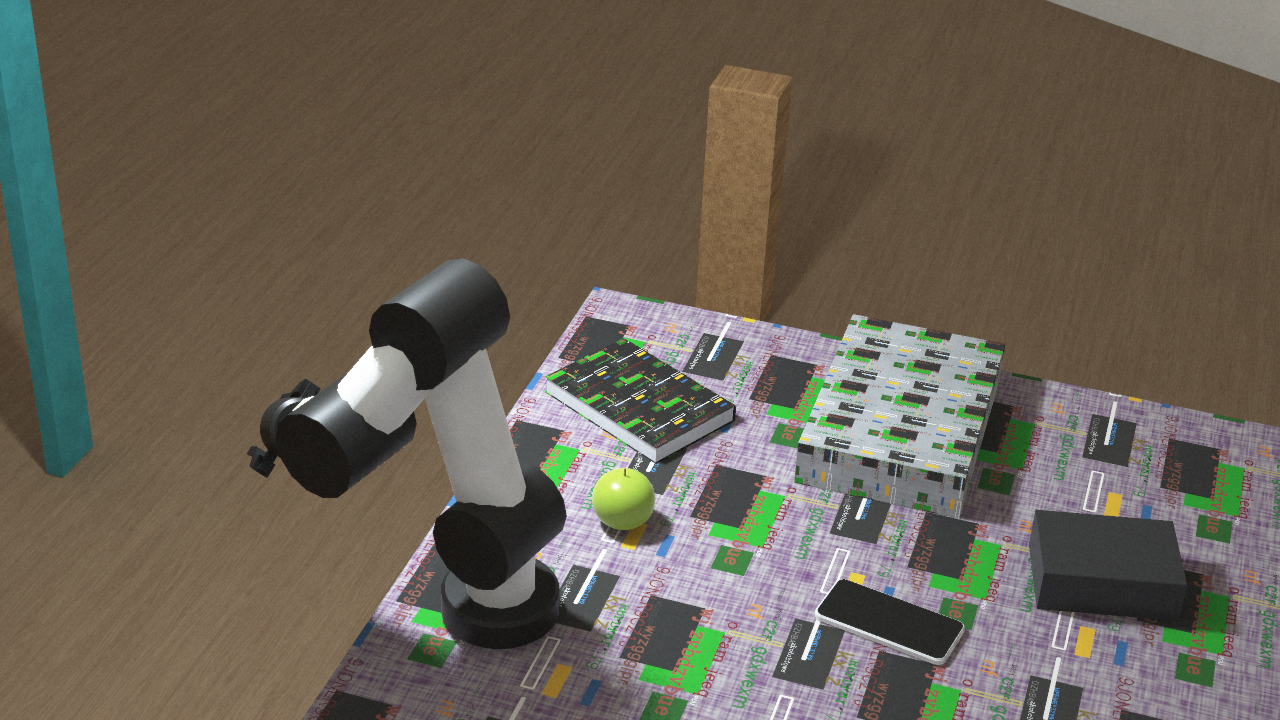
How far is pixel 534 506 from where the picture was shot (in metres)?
1.916

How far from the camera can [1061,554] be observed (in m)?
2.037

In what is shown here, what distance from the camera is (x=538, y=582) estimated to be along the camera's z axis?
1.989 m

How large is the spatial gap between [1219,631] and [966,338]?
50.0 cm

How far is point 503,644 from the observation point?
1.947 metres

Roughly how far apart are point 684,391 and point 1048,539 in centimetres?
47.3

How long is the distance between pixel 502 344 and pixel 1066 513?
1.658 meters

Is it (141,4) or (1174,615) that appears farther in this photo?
(141,4)

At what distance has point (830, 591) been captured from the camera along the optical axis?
2.036m

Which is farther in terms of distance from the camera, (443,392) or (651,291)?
(651,291)

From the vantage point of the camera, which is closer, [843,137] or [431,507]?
[431,507]

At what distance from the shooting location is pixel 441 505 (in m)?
3.183

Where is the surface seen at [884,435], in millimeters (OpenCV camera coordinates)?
(271, 84, 2188)

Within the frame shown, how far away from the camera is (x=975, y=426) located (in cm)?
220.9

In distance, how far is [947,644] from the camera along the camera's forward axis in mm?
1975

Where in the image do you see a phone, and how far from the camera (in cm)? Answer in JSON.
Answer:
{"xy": [890, 621], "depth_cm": 200.1}

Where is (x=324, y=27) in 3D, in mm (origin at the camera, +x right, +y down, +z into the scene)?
(-752, -793, 4699)

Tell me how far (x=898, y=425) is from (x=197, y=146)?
2.378 m
